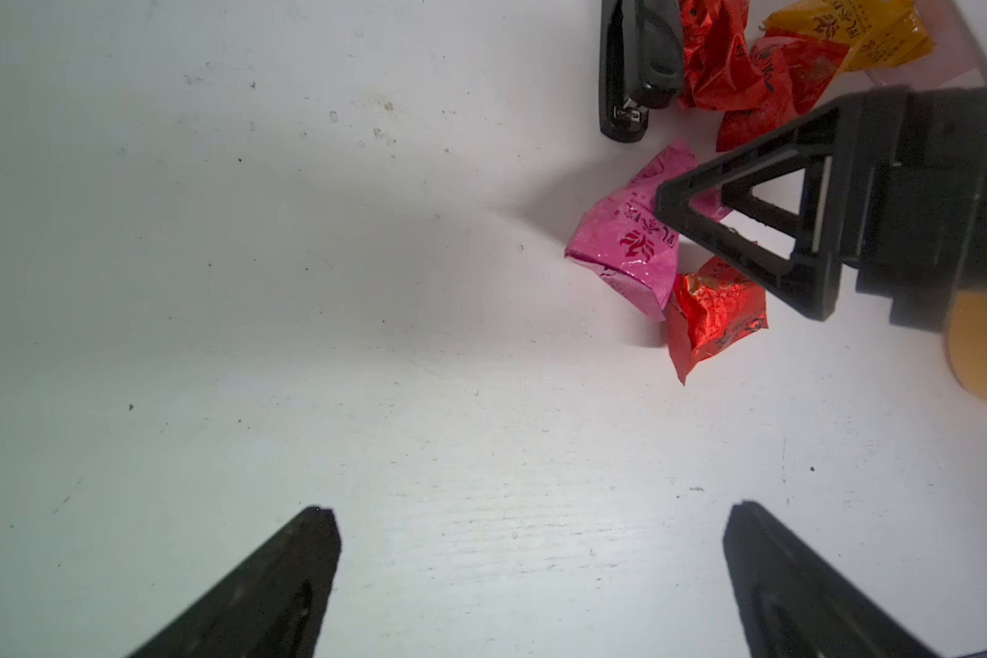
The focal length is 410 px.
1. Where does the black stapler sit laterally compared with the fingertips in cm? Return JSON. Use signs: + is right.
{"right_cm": 5.3}
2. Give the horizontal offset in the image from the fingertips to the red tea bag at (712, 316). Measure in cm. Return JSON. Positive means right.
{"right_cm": 9.0}
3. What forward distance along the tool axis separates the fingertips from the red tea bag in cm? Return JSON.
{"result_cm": 11.9}
